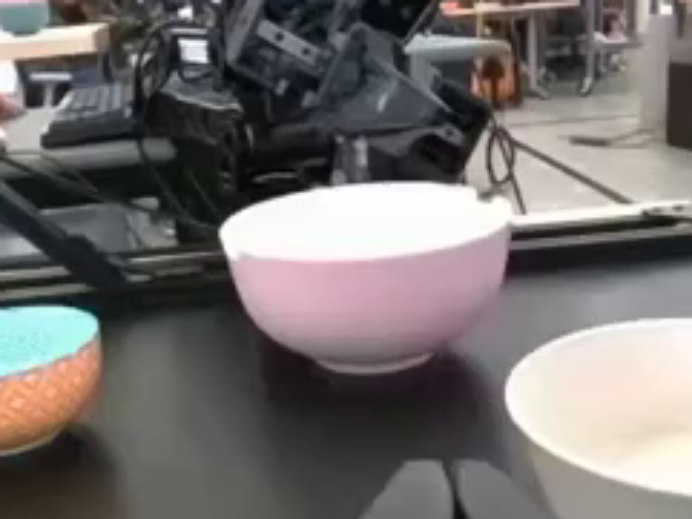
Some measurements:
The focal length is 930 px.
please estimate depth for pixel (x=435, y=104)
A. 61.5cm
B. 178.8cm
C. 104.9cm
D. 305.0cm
A.
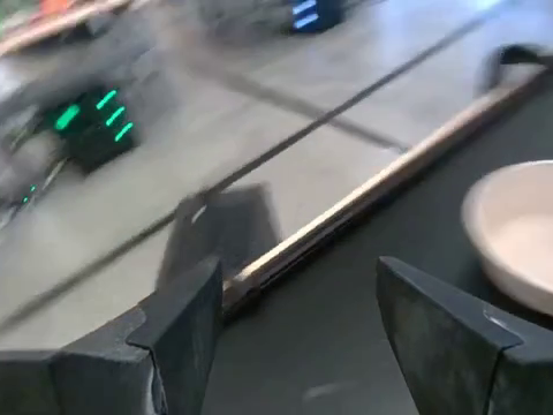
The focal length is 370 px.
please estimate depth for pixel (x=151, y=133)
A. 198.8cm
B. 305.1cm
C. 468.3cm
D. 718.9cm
B.
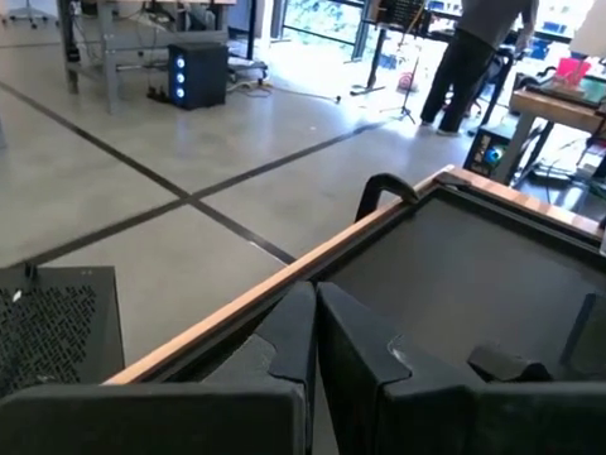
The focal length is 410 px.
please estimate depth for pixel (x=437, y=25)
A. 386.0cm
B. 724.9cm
A.
